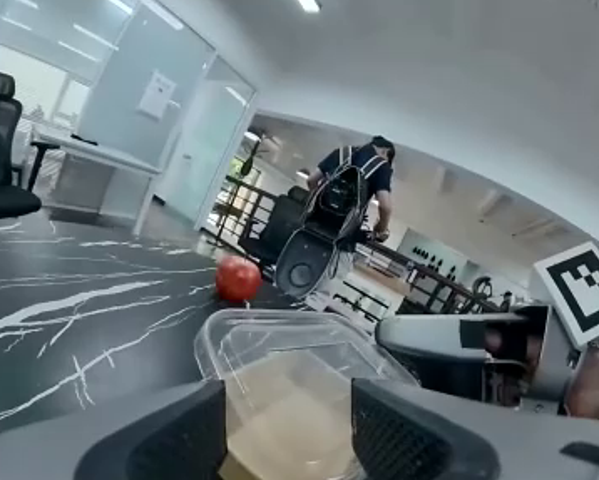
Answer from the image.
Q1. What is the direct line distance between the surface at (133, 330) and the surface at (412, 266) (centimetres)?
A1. 249.3 centimetres

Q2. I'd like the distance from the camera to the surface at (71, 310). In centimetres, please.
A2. 21.7 centimetres

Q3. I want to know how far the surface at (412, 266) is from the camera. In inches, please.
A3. 93.1 inches

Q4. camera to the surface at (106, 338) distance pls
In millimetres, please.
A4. 212 millimetres

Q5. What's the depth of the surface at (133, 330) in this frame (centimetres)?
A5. 24.6 centimetres

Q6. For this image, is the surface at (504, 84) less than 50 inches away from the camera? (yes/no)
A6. no

